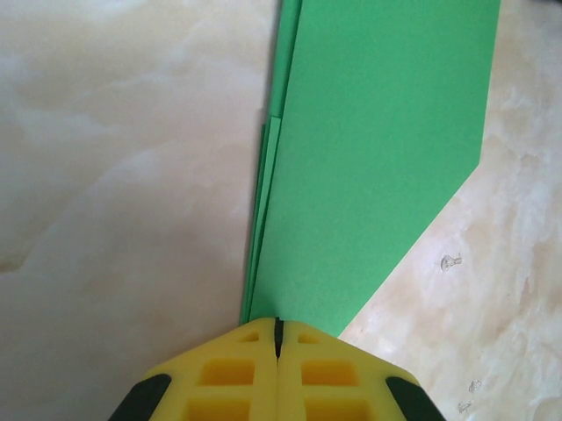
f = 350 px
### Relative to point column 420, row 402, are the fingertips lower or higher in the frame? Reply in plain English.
In the frame, the fingertips appear higher than point column 420, row 402.

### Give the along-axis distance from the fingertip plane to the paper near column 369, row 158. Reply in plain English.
Moving straight along its axis, the tool tip reaches the level of the paper near column 369, row 158 after 3.2 cm.

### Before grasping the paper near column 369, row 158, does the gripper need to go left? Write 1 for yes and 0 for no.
0

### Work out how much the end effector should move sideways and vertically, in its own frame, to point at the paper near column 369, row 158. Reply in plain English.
In the gripper's frame, pointing the fingers straight at the paper near column 369, row 158 calls for a shift of 2.7 cm to the right and 4.1 cm up.

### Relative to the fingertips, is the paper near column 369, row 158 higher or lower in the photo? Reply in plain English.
In the photo, the paper near column 369, row 158 appears higher than the fingertips.

